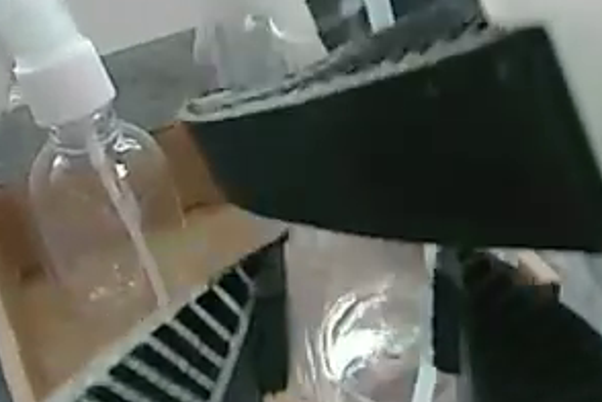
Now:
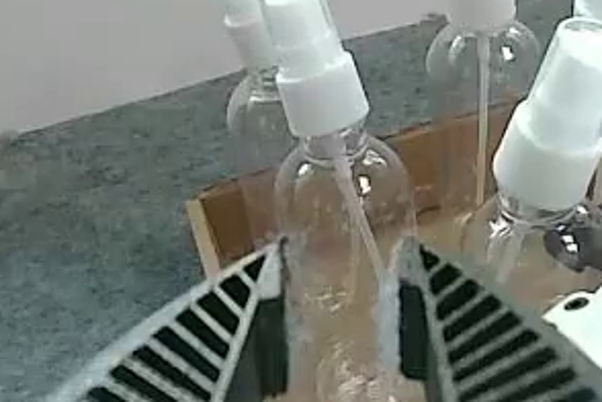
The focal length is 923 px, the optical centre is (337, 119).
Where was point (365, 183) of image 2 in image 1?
[121, 169]
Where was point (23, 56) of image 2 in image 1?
out of view
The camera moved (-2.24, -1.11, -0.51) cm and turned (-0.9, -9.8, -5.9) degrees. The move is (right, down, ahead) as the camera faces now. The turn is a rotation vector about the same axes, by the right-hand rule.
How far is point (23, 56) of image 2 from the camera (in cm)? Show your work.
In image 1: out of view, so can't triangulate
Depth ≈ 46.0 cm
